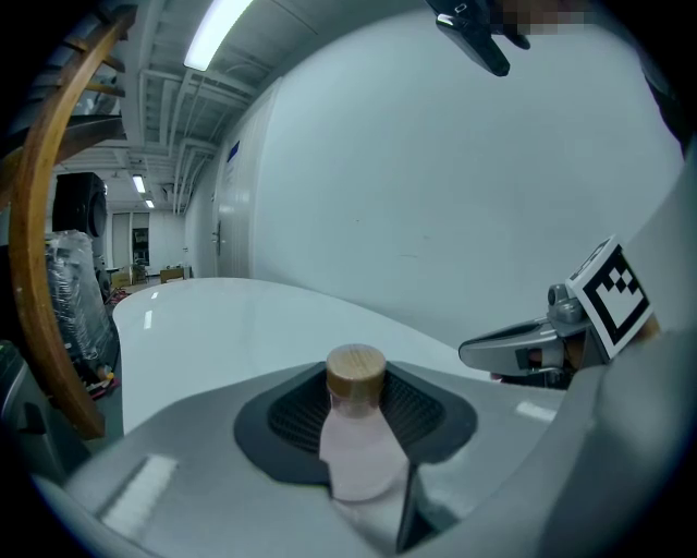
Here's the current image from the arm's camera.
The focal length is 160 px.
### Give the depth of the spot at pixel (432,171) relative to the camera.
[A] 57.9 centimetres
[B] 17.5 centimetres
[C] 105.3 centimetres
[D] 31.8 centimetres
D

### Give the depth of the spot at pixel (266,203) relative to the camera.
[A] 50.1 centimetres
[B] 35.7 centimetres
[C] 70.3 centimetres
C

### Give the depth of the spot at pixel (199,266) relative to the camera.
[A] 293.2 centimetres
[B] 205.1 centimetres
B

### Give the depth of the spot at pixel (445,179) relative to the camera.
[A] 20.1 centimetres
[B] 13.2 centimetres
[C] 46.7 centimetres
[D] 30.6 centimetres
D

### Give the depth of the spot at pixel (433,354) relative to the camera.
[A] 8.3 centimetres
[B] 14.8 centimetres
[C] 26.5 centimetres
C

